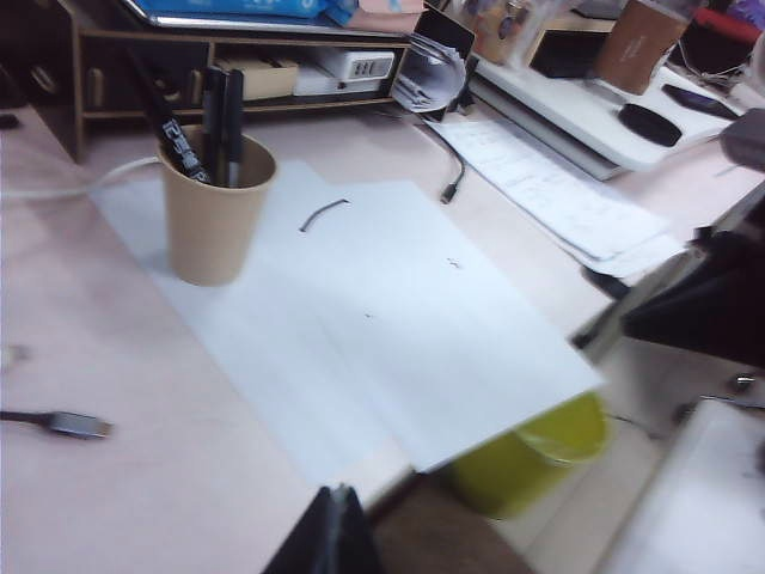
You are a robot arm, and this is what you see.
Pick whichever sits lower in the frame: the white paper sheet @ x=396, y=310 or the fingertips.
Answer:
the fingertips
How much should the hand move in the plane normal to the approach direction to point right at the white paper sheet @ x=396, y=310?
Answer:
right: 0.9cm / down: 15.2cm
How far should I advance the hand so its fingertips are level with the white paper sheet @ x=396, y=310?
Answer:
31.6cm
